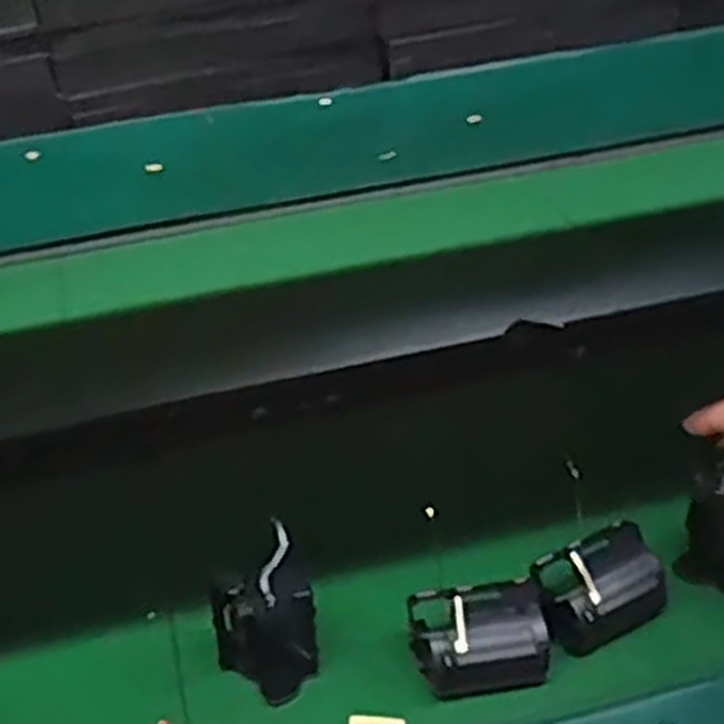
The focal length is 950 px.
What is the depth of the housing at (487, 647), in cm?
51.3
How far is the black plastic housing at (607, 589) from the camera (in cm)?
53.1
